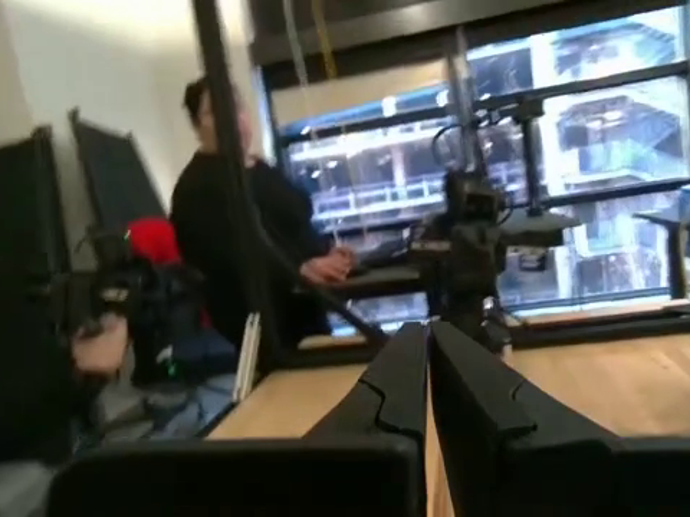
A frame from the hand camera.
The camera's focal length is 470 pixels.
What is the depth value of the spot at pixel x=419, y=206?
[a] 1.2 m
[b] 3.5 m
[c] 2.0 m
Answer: b
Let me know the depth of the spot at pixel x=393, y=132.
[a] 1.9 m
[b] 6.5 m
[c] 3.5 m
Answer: c
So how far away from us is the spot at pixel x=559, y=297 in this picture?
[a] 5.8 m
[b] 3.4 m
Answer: b
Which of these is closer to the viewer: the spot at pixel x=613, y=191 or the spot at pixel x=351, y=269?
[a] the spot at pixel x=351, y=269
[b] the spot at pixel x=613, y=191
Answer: a
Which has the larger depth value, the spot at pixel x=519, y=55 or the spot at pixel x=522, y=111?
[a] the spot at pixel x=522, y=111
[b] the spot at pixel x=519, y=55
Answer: b
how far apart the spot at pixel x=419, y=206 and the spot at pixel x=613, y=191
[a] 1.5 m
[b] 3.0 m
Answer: a
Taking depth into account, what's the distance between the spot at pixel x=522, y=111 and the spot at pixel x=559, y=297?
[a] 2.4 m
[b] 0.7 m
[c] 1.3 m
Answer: a
